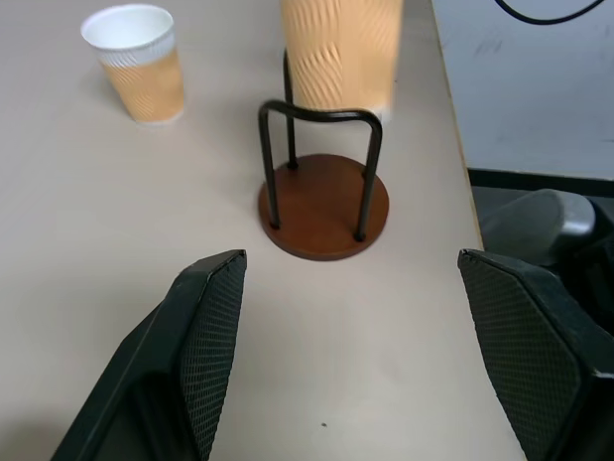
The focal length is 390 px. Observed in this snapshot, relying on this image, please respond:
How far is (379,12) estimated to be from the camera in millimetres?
194

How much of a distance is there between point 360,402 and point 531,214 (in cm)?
31.8

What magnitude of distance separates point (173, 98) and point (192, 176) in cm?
8.9

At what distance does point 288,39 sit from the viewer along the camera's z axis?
21.3 centimetres

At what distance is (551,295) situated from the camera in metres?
0.07

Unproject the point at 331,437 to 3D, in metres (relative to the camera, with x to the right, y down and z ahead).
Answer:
(0.015, 0.122, 0.228)

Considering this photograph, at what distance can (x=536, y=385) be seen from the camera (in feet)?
0.22

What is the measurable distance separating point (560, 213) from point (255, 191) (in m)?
0.32

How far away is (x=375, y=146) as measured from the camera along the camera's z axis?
9.03 inches

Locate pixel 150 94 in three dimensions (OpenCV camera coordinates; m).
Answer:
(-0.143, -0.124, 0.357)

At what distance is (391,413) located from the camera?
0.24 meters

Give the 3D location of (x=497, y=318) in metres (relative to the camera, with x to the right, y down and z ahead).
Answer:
(0.041, 0.019, 0.083)

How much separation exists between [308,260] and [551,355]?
0.24m

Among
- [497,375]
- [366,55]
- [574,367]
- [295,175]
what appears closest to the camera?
[574,367]

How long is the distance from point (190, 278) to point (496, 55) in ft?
3.24

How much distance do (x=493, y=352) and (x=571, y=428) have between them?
0.02 metres

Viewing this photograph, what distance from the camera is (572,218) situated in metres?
0.40

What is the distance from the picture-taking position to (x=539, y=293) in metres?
0.07

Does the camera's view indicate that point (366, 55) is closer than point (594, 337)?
No

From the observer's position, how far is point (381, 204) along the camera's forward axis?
317 millimetres

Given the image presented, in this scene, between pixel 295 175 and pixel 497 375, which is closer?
pixel 497 375

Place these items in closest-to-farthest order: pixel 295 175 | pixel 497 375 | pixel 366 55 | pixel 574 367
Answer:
pixel 574 367 < pixel 497 375 < pixel 366 55 < pixel 295 175
